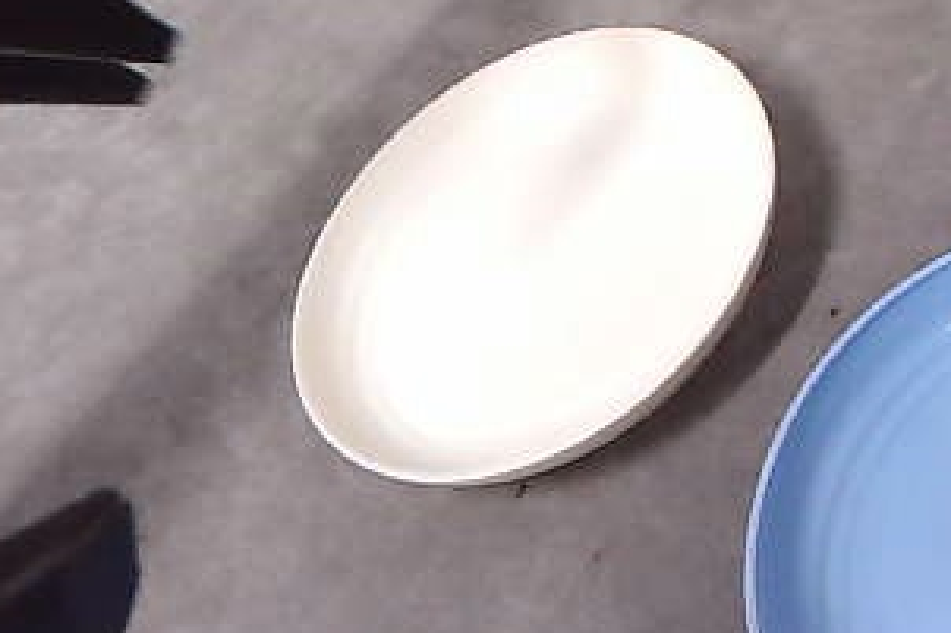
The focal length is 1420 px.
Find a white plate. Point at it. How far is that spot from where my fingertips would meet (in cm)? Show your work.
Where the fingertips would meet: at (666, 531), depth ≈ 12.3 cm
White plate: at (536, 259), depth ≈ 53.5 cm
Forward = object depth - fingertip depth = 53.5 - 12.3 = 41.2 cm
Right of the fingertips ≈ -4.6 cm
Down from the fingertips ≈ -0.4 cm
Straight-line distance = √(forward² + right² + down²) = √(41.2² + (-4.6)² + (-0.4)²) = 41.5 cm
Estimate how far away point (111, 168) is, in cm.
72.0
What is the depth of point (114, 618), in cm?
12.0
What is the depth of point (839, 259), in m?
0.478
